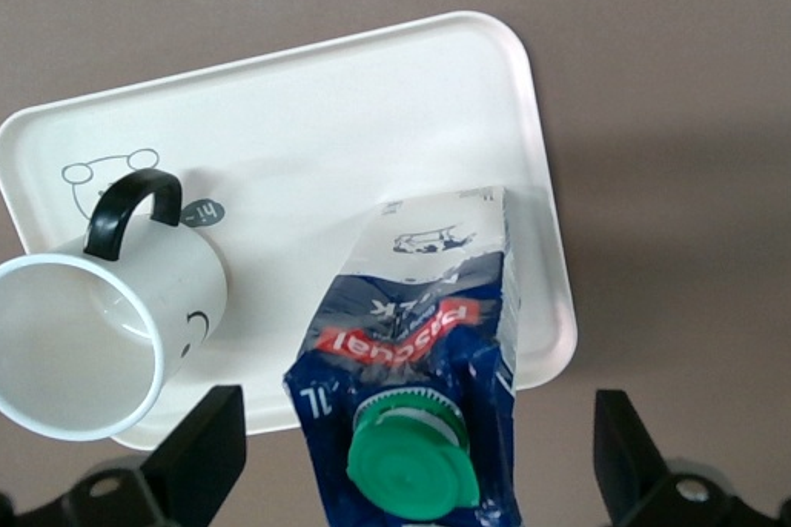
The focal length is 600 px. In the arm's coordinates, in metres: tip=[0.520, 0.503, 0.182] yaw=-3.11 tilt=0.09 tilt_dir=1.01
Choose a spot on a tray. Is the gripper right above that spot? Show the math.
Tray: at (338, 125)
Going straight down, the gripper lands at: (425, 404)
Error right in the image ≈ -0.066 m
Error up in the image ≈ 0.062 m
Image right, in the arm's axes = (cos(yaw), sin(yaw)) = (cos(-3.11), sin(-3.11)) = (-1.000, -0.032)
Image up, in the arm's axes = (-sin(yaw), cos(yaw)) = (0.032, -1.000)
Move = error right × image right + error up × image up = -0.066 × (-1.000, -0.032) + 0.062 × (0.032, -1.000) = (0.068, -0.060) m
Target = tip + move = (0.520, 0.503) + (0.068, -0.060) = (0.588, 0.443) m
Distance to move = √(0.068² + (-0.060)²) = 0.091 m
Lined up (within 0.02 m)? 0.091 ≥ 0.02, so no
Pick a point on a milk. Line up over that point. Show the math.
Milk: at (418, 395)
Going straight down, the gripper lands at: (425, 404)
Error right in the image ≈ -0.001 m
Error up in the image ≈ 0.006 m
Image right, in the arm's axes = (cos(yaw), sin(yaw)) = (cos(-3.11), sin(-3.11)) = (-1.000, -0.032)
Image up, in the arm's axes = (-sin(yaw), cos(yaw)) = (0.032, -1.000)
Move = error right × image right + error up × image up = -0.001 × (-1.000, -0.032) + 0.006 × (0.032, -1.000) = (0.001, -0.006) m
Target = tip + move = (0.520, 0.503) + (0.001, -0.006) = (0.521, 0.497) m
Distance to move = √(0.001² + (-0.006)²) = 0.006 m
Lined up already (within 0.02 m)? 0.006 < 0.02, so yes
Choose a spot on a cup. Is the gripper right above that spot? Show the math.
Cup: at (100, 332)
Going straight down, the gripper lands at: (425, 404)
Error right in the image ≈ -0.212 m
Error up in the image ≈ -0.057 m (measured in the arm's xy plane; from this camera angle, the point appears above the landing spot)
Image right, in the arm's axes = (cos(yaw), sin(yaw)) = (cos(-3.11), sin(-3.11)) = (-1.000, -0.032)
Image up, in the arm's axes = (-sin(yaw), cos(yaw)) = (0.032, -1.000)
Move = error right × image right + error up × image up = -0.212 × (-1.000, -0.032) + (-0.057) × (0.032, -1.000) = (0.210, 0.064) m
Target = tip + move = (0.520, 0.503) + (0.210, 0.064) = (0.730, 0.567) m
Distance to move = √(0.210² + 0.064²) = 0.220 m
Lined up (within 0.02 m)? 0.220 ≥ 0.02, so no
